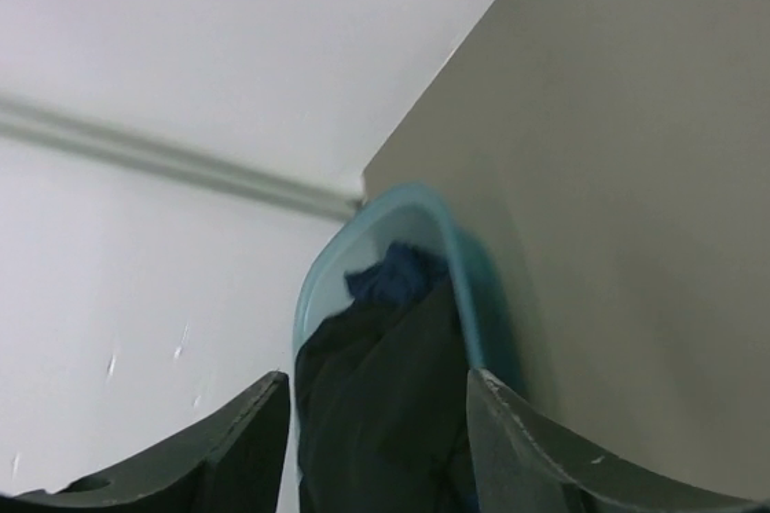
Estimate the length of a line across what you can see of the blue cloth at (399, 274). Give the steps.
Real size ≈ 8.9 cm
Edges: (354, 300), (435, 255)
Size in the image = √((435 - 354)² + (300 - 255)²) = 93 px
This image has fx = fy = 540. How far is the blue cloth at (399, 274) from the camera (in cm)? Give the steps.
Distance = focal length · real size / size in the image = 540 · 8.9 / 93 = 51.7 cm
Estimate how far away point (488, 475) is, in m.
0.110
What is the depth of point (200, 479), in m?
0.075
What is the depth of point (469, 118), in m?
0.493
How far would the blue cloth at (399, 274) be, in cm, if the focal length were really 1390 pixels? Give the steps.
Distance = focal length · real size / size in the image = 1390 · 8.9 / 93 = 133.0 cm
